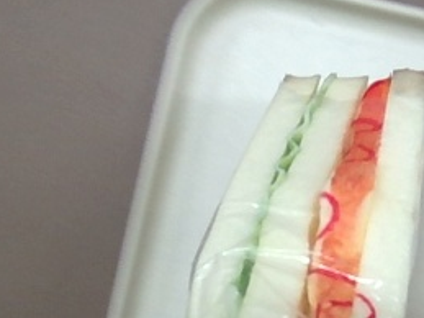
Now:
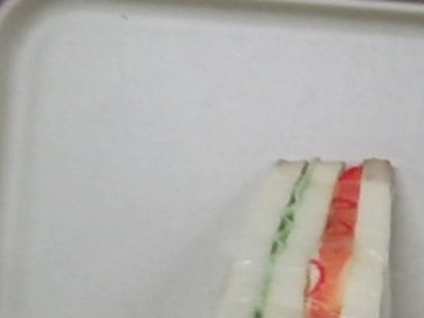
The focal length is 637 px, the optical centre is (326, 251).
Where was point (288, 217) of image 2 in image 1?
moved
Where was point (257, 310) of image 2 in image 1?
moved
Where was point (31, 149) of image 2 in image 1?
[206, 140]
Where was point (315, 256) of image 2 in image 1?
moved
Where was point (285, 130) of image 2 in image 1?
out of view
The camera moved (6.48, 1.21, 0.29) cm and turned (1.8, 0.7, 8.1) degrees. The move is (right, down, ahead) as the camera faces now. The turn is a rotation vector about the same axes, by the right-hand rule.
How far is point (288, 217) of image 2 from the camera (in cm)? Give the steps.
Same point in image 1: it moved, so can't triangulate
Estimated depth: about 21.7 cm
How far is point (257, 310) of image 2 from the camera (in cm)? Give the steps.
Same point in image 1: it moved, so can't triangulate
Estimated depth: about 19.3 cm
